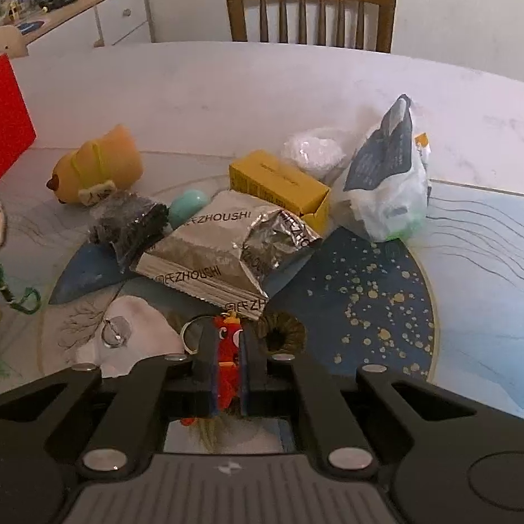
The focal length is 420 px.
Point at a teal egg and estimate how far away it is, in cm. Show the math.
Pixel: (190, 200)
Endpoints: (169, 218), (203, 192)
Size in the image = √((203 − 169)² + (218 − 192)²) = 43 px
True size ≈ 2.7 cm
Distance = focal length × true size / size in the image = 420 × 2.7 / 43 = 26.4 cm
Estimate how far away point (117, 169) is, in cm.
30.6
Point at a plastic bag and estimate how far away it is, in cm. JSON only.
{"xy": [382, 190], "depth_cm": 24.6}
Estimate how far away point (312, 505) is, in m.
0.046
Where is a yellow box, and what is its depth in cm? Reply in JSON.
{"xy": [261, 175], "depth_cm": 28.2}
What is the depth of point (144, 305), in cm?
22.1
